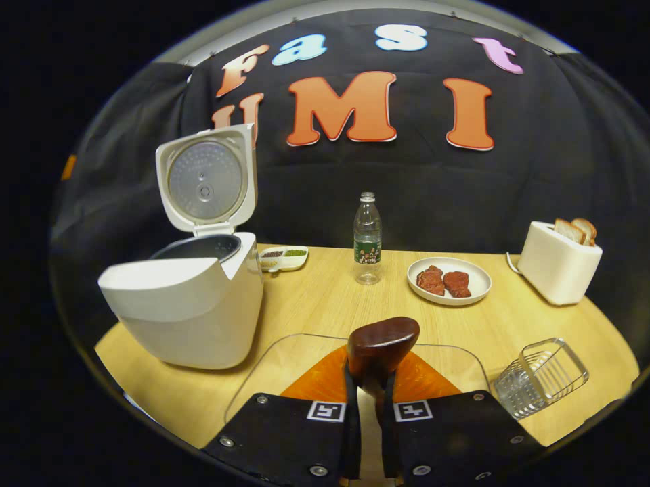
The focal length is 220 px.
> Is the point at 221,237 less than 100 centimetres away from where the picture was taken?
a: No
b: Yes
b
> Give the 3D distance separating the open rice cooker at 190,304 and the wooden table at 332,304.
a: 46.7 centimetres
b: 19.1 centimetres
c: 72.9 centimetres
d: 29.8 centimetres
d
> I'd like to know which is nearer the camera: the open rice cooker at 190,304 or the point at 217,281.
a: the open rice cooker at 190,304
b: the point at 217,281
a
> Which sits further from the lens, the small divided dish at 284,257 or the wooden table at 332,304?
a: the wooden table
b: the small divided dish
b
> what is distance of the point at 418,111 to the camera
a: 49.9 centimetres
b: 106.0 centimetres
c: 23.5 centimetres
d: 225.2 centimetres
a
